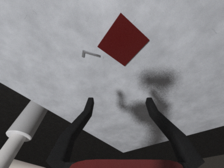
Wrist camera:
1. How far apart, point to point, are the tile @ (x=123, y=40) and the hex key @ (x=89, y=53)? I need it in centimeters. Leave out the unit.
7.3
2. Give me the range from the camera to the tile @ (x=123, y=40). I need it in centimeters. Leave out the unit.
21.2
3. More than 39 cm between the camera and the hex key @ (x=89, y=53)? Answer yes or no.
No.
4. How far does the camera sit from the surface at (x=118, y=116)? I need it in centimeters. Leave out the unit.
37.2
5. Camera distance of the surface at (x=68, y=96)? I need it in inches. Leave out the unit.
12.4
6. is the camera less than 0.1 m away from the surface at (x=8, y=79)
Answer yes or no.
No.
